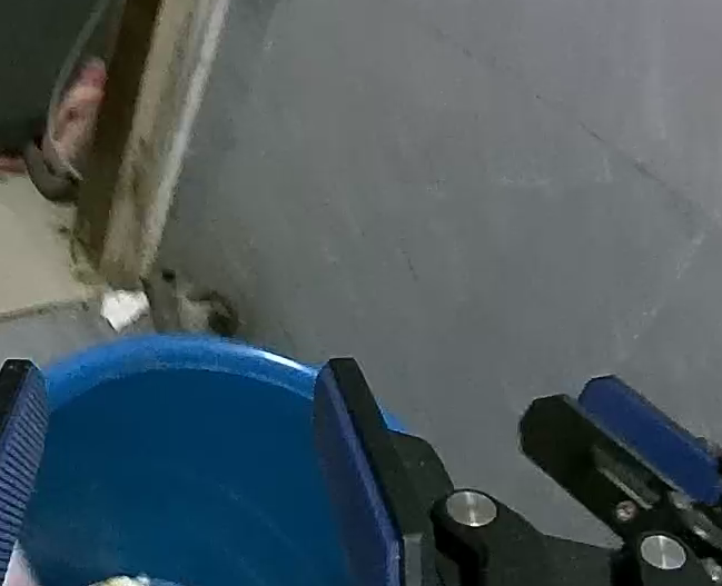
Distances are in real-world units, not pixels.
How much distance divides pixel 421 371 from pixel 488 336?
113 millimetres

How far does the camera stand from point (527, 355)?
745mm

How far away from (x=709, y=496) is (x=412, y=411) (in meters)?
0.68

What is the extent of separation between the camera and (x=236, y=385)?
0.45 m

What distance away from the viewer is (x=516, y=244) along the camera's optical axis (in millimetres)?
726

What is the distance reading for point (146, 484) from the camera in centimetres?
48.1

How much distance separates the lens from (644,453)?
0.21m

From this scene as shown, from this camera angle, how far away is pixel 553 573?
0.250ft

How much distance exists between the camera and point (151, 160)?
2.988ft

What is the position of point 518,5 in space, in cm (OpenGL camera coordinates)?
(17.6, 28.4, -64.9)

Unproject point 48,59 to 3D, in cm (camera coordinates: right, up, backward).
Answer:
(-53.7, 40.9, -105.3)

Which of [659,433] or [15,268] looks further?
[15,268]

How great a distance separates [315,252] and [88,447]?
21.14 inches

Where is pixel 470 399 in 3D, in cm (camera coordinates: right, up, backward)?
(13.4, -12.8, -80.9)

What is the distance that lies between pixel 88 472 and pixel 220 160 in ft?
2.10

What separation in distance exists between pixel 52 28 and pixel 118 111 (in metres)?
0.29

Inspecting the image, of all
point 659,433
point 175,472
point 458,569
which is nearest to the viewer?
point 458,569

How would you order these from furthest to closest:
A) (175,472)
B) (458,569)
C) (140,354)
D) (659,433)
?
(175,472), (140,354), (659,433), (458,569)

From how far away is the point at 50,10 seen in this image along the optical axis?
991mm

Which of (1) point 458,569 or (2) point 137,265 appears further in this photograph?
(2) point 137,265

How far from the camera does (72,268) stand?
40.41 inches

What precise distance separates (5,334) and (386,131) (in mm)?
594
